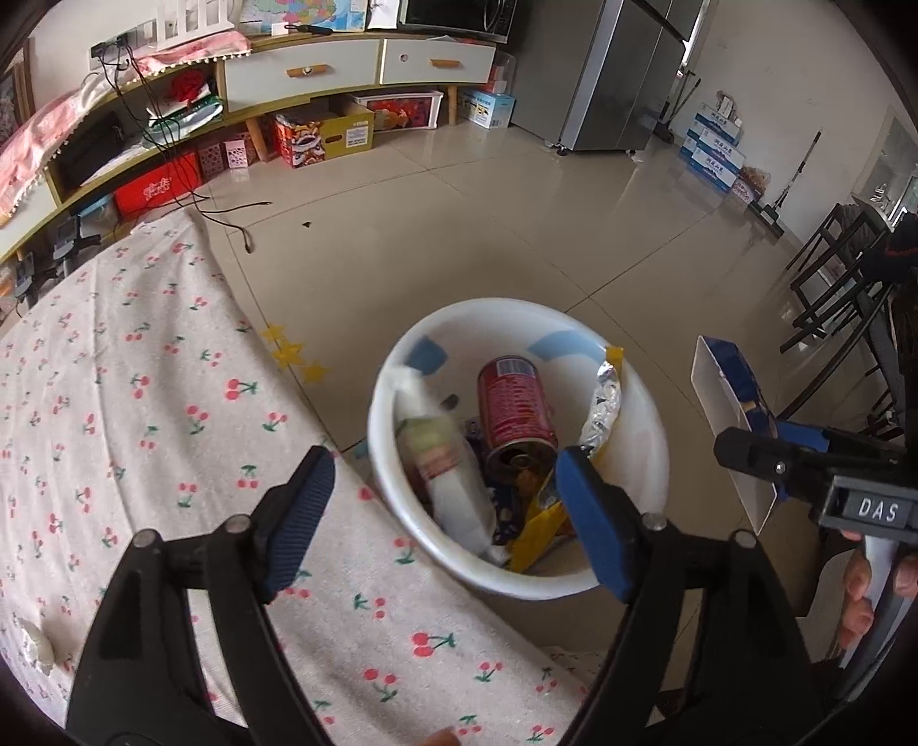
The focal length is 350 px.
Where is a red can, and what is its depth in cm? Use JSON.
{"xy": [521, 439], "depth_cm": 20.8}
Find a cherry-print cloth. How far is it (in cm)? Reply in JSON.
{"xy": [144, 405], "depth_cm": 13.7}
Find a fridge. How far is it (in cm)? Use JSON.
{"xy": [575, 99], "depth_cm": 100.0}
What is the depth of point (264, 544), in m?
0.060
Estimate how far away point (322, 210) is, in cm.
74.9
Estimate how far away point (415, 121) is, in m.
1.085
